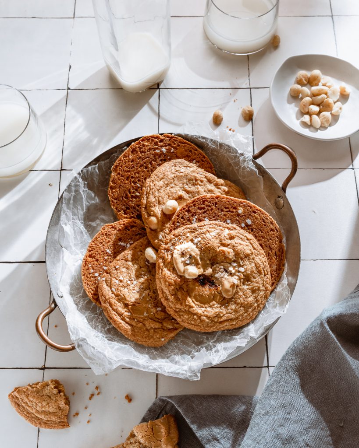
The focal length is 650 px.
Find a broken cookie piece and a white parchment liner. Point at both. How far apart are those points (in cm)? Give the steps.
Broken cookie piece: at (42, 404), depth ≈ 66.7 cm
White parchment liner: at (93, 318), depth ≈ 64.5 cm
Difference across the image ≈ 10.7 cm
Depth difference = 66.7 − 64.5 = 2.2 cm
Distance = √(difference across the image² + depth difference²) = √(10.7² + 2.2²) = 10.9 cm
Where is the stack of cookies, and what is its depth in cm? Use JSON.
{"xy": [180, 246], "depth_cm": 60.9}
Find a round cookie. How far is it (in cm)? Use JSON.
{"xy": [241, 219], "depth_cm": 63.8}
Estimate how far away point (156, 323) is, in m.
0.629
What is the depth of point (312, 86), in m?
0.751
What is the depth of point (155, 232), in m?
0.640
